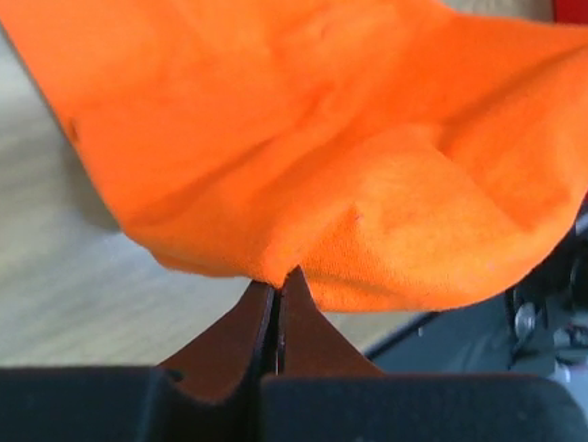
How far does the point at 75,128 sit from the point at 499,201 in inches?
6.74

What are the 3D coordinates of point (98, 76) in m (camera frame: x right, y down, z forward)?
(-0.085, -0.062, 0.228)

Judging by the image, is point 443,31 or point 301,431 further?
point 443,31

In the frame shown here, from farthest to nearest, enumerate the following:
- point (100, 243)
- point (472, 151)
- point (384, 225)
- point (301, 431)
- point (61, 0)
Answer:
1. point (100, 243)
2. point (61, 0)
3. point (472, 151)
4. point (384, 225)
5. point (301, 431)

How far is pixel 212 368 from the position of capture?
7.9cm

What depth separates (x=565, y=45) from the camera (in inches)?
8.48

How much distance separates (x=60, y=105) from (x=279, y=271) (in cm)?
14.1

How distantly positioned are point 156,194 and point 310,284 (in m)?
0.10

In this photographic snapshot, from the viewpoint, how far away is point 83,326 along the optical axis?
0.24m

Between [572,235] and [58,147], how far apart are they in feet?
1.38

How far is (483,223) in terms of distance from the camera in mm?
169

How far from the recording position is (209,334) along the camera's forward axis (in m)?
0.10

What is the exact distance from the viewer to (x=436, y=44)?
0.27 metres

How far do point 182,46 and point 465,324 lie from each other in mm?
287

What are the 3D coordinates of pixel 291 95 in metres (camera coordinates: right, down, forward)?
(-0.001, -0.064, 0.268)

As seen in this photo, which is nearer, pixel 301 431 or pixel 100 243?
pixel 301 431

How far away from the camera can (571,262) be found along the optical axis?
0.46 metres

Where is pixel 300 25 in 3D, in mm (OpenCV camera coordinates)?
(3, -103, 276)

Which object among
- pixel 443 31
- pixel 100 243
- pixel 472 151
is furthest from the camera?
pixel 443 31

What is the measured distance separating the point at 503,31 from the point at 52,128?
20.5 cm

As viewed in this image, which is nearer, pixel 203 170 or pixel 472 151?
pixel 472 151

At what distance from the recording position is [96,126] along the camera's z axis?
0.23 meters

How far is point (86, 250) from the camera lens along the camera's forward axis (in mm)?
239
